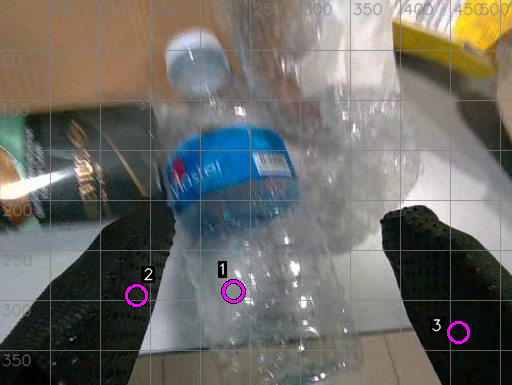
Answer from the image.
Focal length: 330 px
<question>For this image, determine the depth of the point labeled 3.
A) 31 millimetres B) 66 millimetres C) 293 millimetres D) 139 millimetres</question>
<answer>B)</answer>
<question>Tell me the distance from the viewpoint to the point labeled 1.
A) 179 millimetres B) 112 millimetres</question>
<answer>B)</answer>
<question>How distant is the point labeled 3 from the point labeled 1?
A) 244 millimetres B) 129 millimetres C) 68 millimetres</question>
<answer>C)</answer>
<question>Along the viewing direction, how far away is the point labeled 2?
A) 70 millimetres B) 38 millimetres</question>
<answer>A)</answer>
